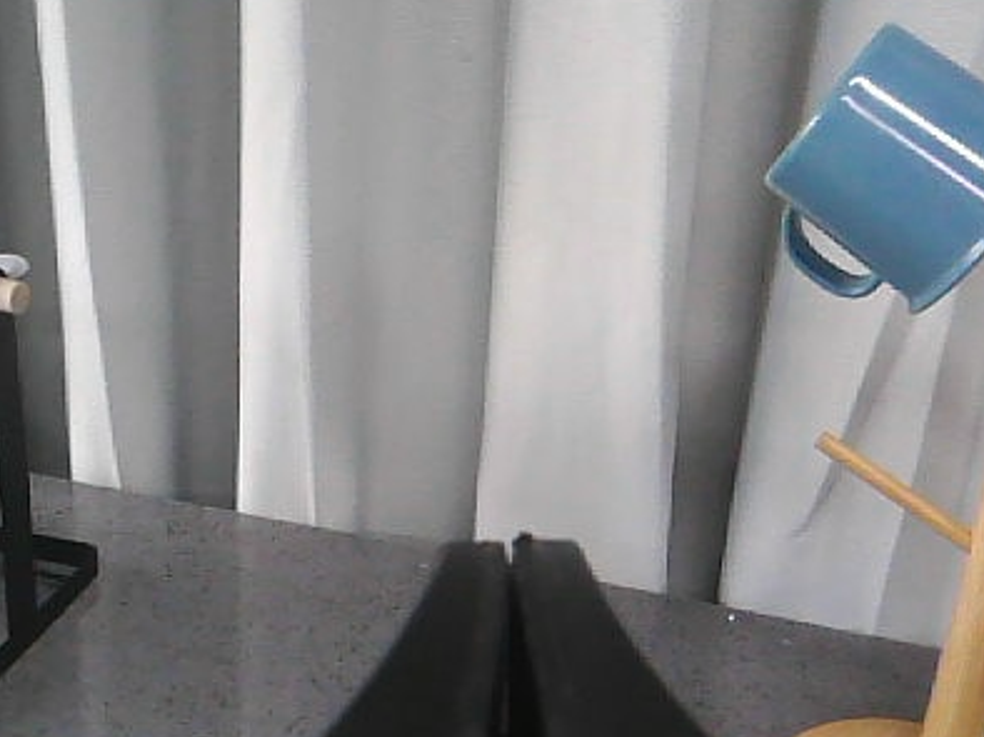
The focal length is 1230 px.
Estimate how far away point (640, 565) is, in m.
0.639
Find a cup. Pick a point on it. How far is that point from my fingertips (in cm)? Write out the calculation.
Where the fingertips would meet: at (535, 671), depth ≈ 11.7 cm
Cup: at (915, 163), depth ≈ 37.2 cm
Ahead = object depth - fingertip depth = 37.2 - 11.7 = 25.5 cm
Right of the fingertips ≈ 12.1 cm
Down from the fingertips ≈ -8.3 cm
Straight-line distance = √(ahead² + right² + down²) = √(25.5² + 12.1² + (-8.3)²) = 29.4 cm
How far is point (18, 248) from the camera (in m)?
0.701
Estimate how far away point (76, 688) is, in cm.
54.1
